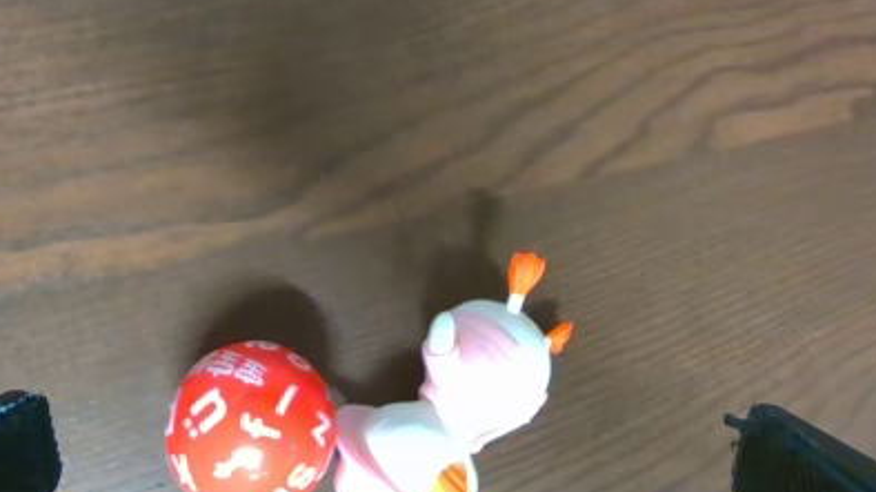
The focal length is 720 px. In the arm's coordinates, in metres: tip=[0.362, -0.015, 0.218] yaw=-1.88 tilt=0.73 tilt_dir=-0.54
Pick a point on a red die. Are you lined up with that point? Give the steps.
Red die: at (254, 430)
Going straight down, the gripper lands at: (287, 420)
Error right in the image: about -0.010 m
Error up in the image: about -0.003 m
Image right, in the arm's axes = (cos(yaw), sin(yaw)) = (cos(-1.88), sin(-1.88)) = (-0.304, -0.953)
Image up, in the arm's axes = (-sin(yaw), cos(yaw)) = (0.953, -0.304)
Move = error right * image right + error up * image up = -0.010 * (-0.304, -0.953) + (-0.003) * (0.953, -0.304) = (0.000, 0.010) m
Target = tip + move = (0.362, -0.015) + (0.000, 0.010) = (0.362, -0.005) m
Distance to move = sqrt(0.000^2 + 0.010^2) = 0.010 m
Lined up (within 0.02 m)? 0.010 < 0.02, so yes
